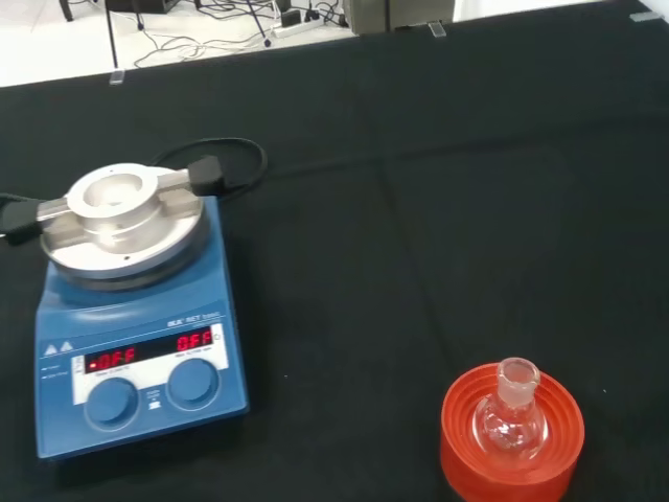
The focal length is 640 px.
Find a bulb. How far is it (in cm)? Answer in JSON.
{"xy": [509, 428], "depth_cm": 43.2}
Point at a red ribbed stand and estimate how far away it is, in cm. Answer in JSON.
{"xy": [470, 473], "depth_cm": 42.1}
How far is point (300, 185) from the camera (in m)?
0.74
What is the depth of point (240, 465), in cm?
48.6
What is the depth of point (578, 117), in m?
0.80
